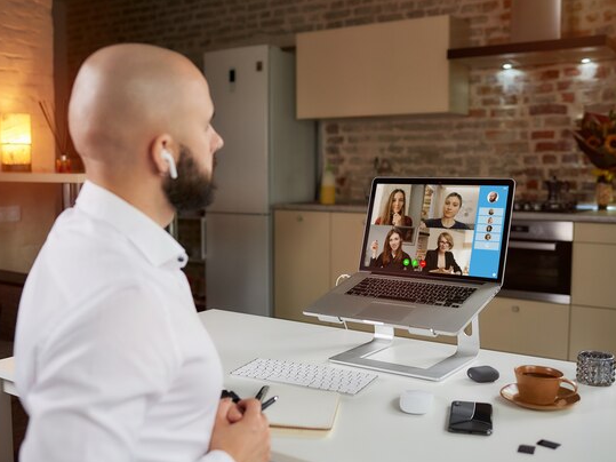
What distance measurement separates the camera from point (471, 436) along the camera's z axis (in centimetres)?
136

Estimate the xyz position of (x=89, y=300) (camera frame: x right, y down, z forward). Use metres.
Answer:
(-0.27, 0.08, 0.87)

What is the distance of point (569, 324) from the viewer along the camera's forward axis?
386cm

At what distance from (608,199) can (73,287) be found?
12.5ft

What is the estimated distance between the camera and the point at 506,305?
4.03m

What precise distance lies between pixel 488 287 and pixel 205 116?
3.60 ft

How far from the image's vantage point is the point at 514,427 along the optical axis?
4.62 ft

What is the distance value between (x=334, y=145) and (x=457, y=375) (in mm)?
3741

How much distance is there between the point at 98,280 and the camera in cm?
89

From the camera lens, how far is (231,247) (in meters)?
5.17

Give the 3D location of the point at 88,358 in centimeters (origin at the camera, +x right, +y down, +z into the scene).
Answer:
(-26, 15, 83)

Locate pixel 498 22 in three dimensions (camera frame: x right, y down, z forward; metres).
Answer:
(1.21, -1.33, 4.57)

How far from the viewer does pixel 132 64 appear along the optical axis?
956 millimetres

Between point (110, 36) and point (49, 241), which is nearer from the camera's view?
point (49, 241)

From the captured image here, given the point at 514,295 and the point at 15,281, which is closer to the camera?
the point at 15,281

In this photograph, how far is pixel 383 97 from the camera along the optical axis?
4581 mm

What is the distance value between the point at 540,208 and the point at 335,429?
3.10 metres

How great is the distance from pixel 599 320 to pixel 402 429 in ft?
9.00

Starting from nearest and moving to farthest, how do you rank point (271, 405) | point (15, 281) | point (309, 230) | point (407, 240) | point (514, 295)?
1. point (271, 405)
2. point (407, 240)
3. point (15, 281)
4. point (514, 295)
5. point (309, 230)

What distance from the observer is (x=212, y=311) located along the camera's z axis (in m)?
2.45

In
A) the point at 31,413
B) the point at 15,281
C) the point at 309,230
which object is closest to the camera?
the point at 31,413

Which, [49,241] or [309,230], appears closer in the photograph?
[49,241]

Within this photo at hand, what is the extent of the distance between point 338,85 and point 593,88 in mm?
1570
